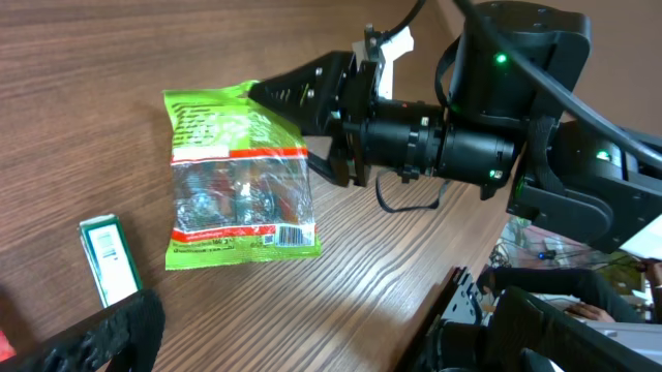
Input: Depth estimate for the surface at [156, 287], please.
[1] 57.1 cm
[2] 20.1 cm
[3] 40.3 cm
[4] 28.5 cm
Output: [4]
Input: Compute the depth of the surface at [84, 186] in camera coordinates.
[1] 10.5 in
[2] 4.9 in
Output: [1]
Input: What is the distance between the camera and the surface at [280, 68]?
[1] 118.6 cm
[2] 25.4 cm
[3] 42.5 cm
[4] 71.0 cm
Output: [3]
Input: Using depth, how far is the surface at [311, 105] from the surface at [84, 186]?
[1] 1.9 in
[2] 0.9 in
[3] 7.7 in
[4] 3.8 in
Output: [3]
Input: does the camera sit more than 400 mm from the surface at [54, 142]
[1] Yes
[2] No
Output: [2]
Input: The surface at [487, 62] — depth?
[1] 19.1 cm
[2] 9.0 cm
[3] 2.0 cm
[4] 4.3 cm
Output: [1]
